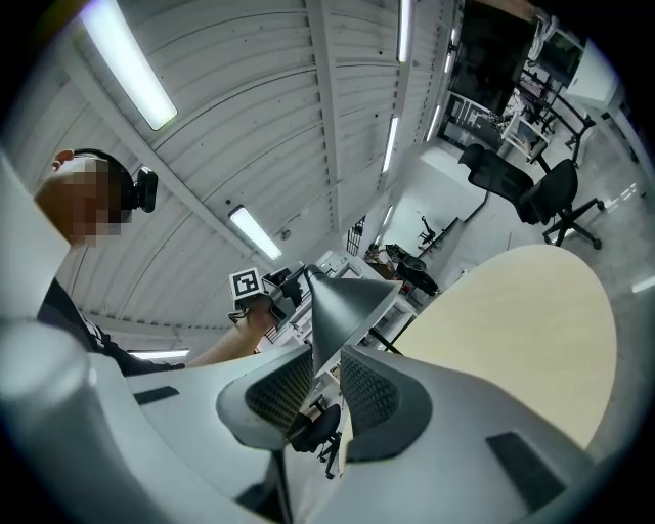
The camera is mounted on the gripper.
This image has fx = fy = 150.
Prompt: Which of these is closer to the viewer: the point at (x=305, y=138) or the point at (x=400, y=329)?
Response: the point at (x=305, y=138)

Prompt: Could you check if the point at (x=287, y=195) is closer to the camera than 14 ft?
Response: yes

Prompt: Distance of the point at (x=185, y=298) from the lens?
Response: 6.6 ft

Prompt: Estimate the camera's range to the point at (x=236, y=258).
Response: 8.0 ft

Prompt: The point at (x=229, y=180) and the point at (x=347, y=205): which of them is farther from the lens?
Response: the point at (x=347, y=205)

